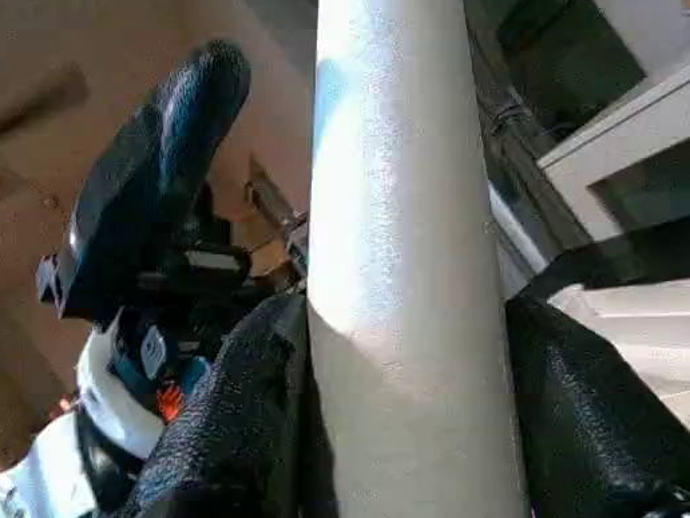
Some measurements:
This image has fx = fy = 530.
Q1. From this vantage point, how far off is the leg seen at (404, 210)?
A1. 104 mm

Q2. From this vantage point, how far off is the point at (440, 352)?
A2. 92 mm

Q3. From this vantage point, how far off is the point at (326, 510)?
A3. 87 mm

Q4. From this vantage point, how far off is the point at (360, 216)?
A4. 106 mm

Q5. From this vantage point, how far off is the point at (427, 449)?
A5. 85 mm

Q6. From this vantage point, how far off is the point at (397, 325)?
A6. 94 mm

